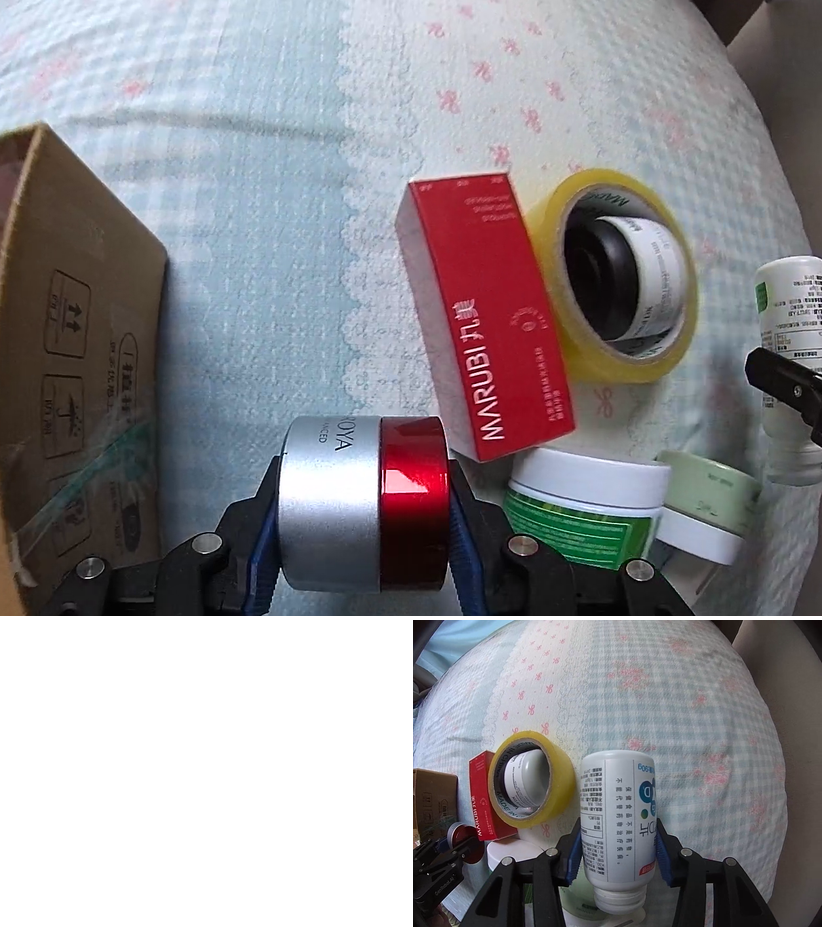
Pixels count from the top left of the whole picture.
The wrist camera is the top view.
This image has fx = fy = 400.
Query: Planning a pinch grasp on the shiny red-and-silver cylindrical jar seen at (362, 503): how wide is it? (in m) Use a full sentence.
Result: The real width of the shiny red-and-silver cylindrical jar seen at (362, 503) is roughly 0.042 metres.
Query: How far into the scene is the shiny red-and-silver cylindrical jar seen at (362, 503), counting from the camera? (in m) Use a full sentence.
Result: In camera coordinates, the shiny red-and-silver cylindrical jar seen at (362, 503) has a depth of 0.093 metres.
